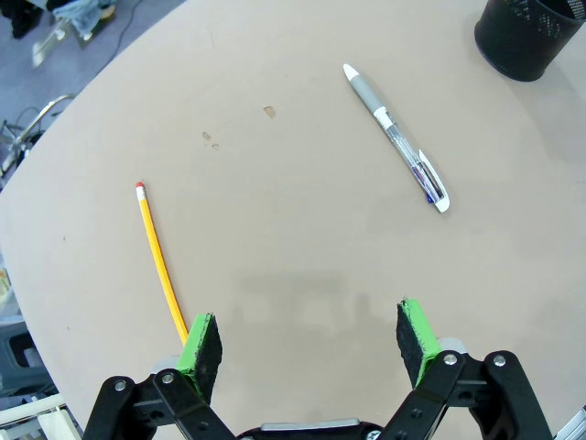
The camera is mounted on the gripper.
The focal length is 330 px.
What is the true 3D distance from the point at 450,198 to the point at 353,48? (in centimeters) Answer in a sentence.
The segment joining the point at 450,198 and the point at 353,48 has a length of 15.5 cm.
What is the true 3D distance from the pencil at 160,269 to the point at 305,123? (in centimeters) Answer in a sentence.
The segment joining the pencil at 160,269 and the point at 305,123 has a length of 17.1 cm.
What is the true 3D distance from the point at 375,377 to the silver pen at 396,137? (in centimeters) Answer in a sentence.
The segment joining the point at 375,377 and the silver pen at 396,137 has a length of 18.5 cm.
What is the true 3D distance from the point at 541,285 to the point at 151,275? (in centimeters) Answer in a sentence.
The segment joining the point at 541,285 and the point at 151,275 has a length of 33.2 cm.
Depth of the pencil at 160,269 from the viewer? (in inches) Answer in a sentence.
The pencil at 160,269 appears at a camera distance of 10.3 in.
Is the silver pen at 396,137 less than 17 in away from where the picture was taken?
Yes.
